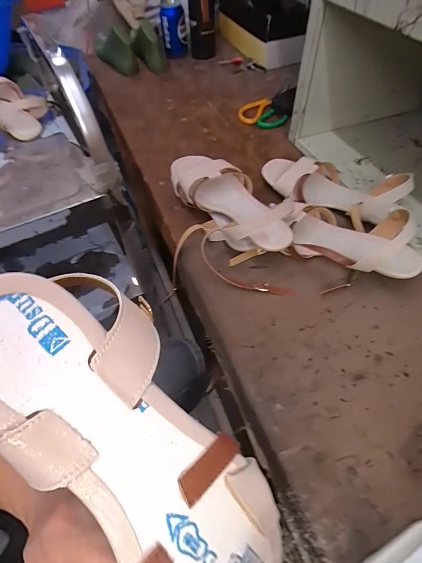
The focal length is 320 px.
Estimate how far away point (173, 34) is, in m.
0.849
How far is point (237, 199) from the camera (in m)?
0.445
